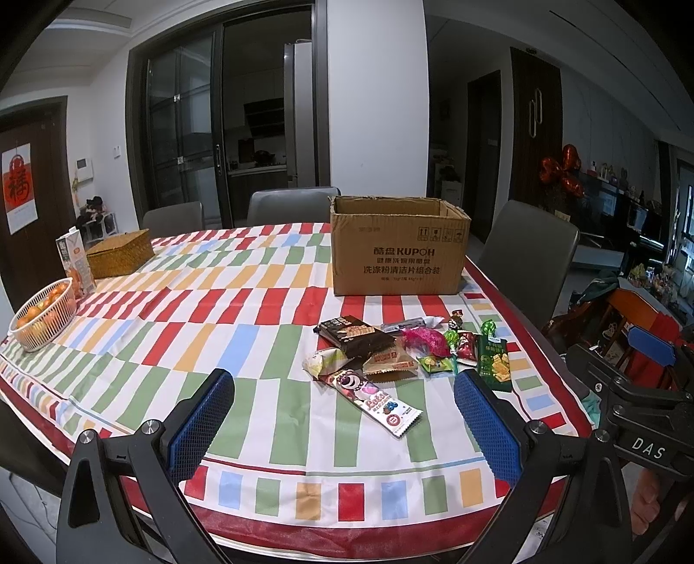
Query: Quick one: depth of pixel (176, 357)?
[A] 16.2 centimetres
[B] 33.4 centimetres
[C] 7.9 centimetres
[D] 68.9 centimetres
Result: [B]
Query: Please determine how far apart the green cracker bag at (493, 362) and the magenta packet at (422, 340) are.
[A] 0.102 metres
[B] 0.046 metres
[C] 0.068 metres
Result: [A]
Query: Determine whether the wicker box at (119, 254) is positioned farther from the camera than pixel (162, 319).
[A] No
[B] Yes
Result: [B]
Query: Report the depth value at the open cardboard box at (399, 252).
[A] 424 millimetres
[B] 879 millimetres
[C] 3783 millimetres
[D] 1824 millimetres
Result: [A]
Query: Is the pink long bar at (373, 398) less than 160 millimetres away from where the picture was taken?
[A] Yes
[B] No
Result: [B]
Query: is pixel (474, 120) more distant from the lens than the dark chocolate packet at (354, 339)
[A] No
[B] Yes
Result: [B]
